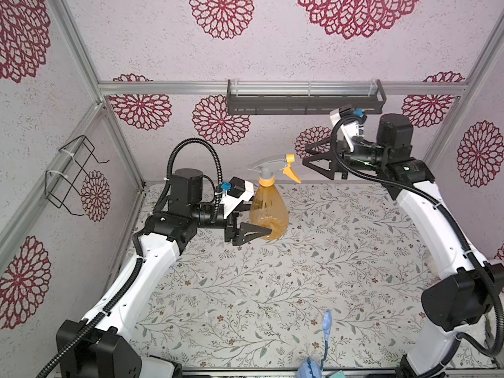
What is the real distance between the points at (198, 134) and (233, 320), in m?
0.674
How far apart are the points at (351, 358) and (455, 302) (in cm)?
43.6
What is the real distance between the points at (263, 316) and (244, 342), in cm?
9.2
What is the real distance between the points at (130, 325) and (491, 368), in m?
0.924
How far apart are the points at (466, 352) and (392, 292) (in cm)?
23.7
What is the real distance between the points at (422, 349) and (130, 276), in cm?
59.3
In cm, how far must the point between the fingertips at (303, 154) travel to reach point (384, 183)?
19.2
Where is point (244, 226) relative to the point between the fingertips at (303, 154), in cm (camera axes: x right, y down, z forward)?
-13.3, 16.3, -7.5
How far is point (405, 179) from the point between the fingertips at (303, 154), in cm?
22.8
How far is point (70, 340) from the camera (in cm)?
40.1
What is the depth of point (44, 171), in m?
0.739
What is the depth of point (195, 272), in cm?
97.3
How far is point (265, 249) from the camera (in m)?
1.035
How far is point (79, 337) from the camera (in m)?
0.395
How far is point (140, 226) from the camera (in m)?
1.100
